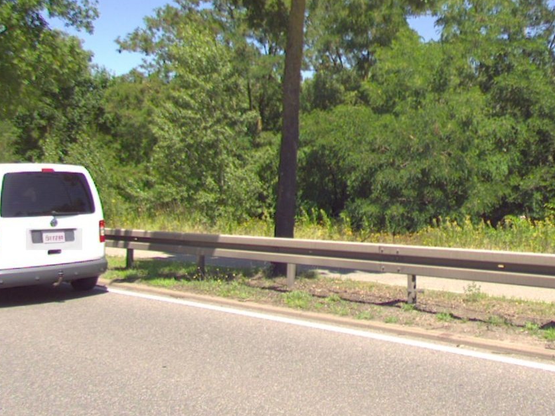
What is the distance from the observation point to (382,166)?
66.8ft

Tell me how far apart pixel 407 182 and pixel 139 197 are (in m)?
10.6

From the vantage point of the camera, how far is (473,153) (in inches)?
715

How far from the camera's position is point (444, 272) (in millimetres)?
6657

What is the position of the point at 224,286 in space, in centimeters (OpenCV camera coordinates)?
(-68, 104, 932)

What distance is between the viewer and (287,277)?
389 inches

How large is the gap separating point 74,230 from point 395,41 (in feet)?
55.4

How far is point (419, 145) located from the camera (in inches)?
712

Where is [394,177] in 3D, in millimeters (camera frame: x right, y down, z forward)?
(3149, -786, 17528)

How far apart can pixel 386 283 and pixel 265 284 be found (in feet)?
6.05

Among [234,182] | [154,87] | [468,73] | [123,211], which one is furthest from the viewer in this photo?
[154,87]

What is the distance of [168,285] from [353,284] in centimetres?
261

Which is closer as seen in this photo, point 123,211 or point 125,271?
point 125,271

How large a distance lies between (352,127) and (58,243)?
12102mm

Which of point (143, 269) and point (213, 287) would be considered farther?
point (213, 287)

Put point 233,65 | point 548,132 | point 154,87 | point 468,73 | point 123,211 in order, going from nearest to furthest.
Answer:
point 123,211 → point 548,132 → point 468,73 → point 233,65 → point 154,87

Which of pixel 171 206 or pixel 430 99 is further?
pixel 171 206

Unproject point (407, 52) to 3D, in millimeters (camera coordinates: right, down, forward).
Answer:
(4266, -4968, 21227)

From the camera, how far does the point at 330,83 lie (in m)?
28.2

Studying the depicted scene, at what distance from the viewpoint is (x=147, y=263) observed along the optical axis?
8789 millimetres

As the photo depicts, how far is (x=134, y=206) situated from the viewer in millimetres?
8748

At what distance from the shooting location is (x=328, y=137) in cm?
2334

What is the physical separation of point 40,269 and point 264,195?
53.8ft
